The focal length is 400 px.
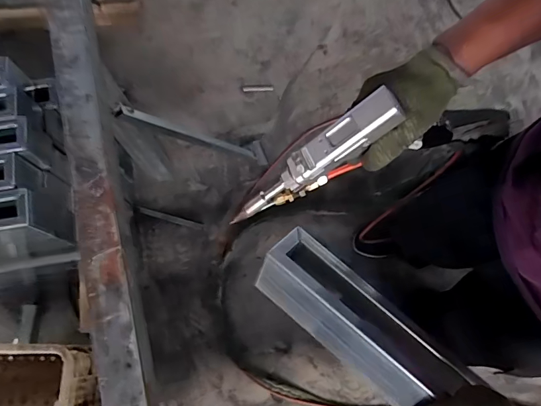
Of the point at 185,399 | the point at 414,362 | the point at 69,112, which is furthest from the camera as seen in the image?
the point at 185,399

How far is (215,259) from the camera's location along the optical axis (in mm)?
1469

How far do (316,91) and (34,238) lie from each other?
1.157 meters

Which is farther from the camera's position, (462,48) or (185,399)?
(185,399)

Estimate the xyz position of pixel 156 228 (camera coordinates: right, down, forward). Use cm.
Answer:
(-40.9, 10.1, 150.0)

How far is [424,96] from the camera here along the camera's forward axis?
438 mm

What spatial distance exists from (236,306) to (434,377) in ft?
3.143

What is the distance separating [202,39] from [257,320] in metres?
1.193

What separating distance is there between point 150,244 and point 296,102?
78.8 centimetres

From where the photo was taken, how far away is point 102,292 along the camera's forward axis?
0.787 m

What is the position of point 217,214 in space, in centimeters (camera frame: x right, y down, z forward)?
(-19.3, 5.2, 153.0)

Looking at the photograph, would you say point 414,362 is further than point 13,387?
No

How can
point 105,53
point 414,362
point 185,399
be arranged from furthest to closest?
point 105,53
point 185,399
point 414,362

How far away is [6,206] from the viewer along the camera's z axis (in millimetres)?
869

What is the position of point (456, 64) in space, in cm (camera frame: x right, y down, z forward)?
(20.0, -14.6, 43.7)

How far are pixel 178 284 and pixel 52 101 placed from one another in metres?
0.709

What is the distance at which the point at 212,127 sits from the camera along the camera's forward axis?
1.634m

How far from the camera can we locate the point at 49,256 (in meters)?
1.099

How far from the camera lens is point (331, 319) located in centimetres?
57.1

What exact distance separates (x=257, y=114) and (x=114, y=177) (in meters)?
0.864

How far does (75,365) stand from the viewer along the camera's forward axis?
2.583 feet

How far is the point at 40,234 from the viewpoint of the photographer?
2.958ft
